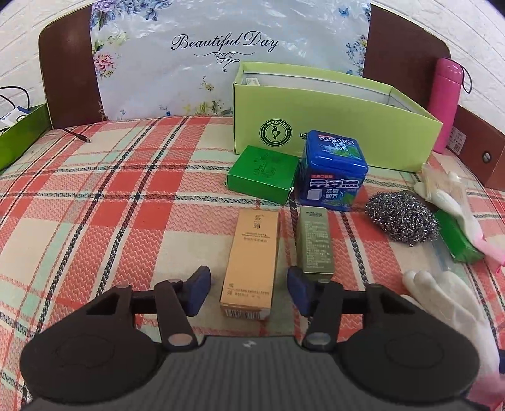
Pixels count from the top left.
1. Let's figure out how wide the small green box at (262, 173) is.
61 mm
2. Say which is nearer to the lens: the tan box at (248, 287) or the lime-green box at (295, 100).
the tan box
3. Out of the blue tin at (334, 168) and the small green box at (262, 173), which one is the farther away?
the small green box
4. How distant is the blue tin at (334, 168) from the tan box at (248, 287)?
122 mm
